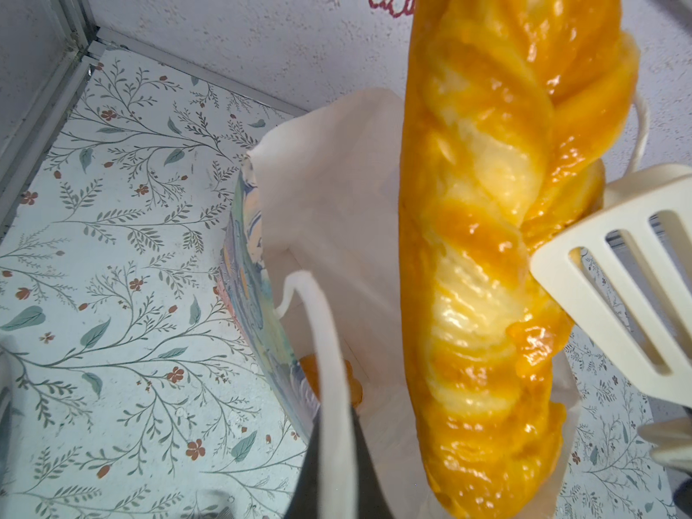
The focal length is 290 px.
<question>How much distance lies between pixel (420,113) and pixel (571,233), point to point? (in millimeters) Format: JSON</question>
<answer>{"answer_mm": 65}</answer>
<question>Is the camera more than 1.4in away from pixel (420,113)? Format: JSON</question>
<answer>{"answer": true}</answer>
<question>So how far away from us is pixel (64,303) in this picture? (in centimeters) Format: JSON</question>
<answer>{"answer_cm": 29.4}</answer>
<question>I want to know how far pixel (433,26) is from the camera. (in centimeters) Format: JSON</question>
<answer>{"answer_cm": 8.5}</answer>
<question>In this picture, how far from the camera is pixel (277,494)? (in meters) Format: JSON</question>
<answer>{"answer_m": 0.324}</answer>
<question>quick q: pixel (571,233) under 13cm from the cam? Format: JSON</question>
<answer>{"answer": true}</answer>
